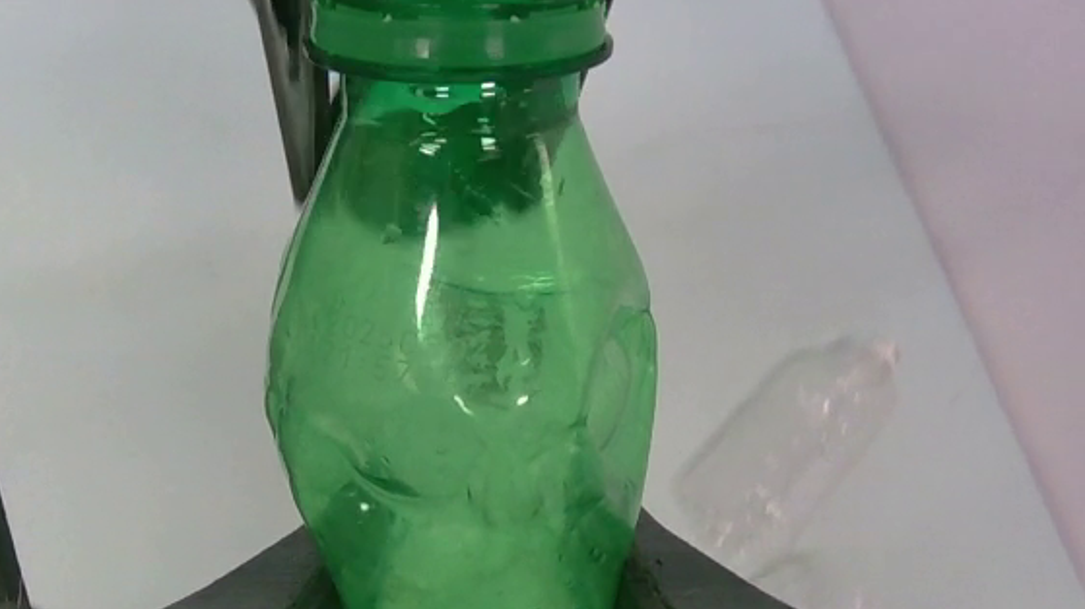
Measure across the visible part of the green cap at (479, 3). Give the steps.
Actual size ≈ 3.1 cm
Endpoints: (313, 3), (604, 3)
Apparent size = 604 − 313 = 291 px
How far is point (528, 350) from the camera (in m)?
0.084
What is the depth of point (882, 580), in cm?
52.1
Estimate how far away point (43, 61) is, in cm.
37.8
